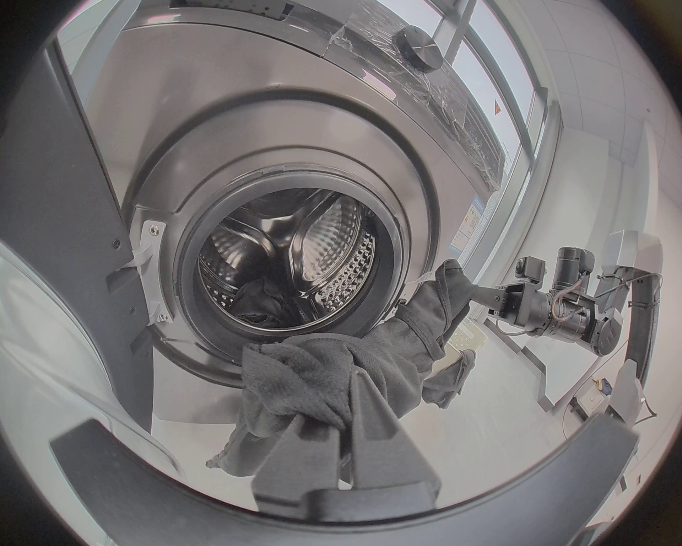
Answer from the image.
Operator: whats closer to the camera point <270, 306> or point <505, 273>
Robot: point <270, 306>
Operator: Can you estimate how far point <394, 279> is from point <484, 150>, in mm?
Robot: about 268 mm
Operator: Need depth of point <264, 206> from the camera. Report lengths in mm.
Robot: about 417 mm
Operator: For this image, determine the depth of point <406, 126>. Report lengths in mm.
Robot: about 164 mm
